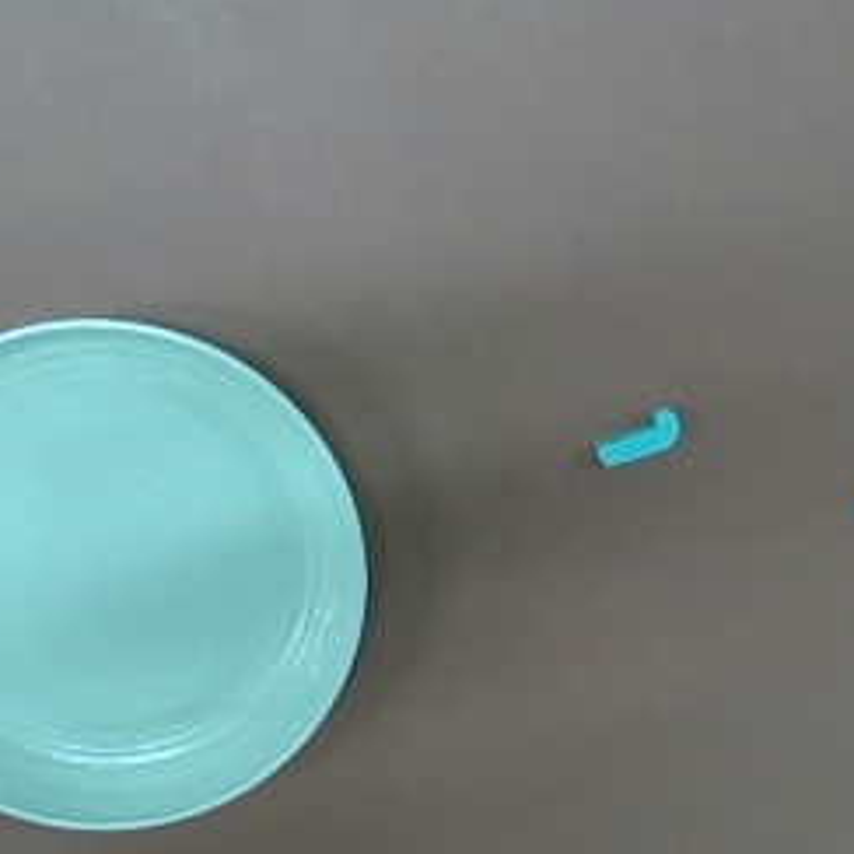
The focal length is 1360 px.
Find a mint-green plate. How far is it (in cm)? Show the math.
Location: (96, 544)
Endpoints: (98, 320), (98, 827)
Apparent span = 827 - 320 = 507 px
Actual span ≈ 19.7 cm
Depth = focal length × actual span / apparent span = 1360 × 19.7 / 507 = 52.8 cm
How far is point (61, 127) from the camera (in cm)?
49.1
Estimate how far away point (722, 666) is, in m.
0.546
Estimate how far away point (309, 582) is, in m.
0.519
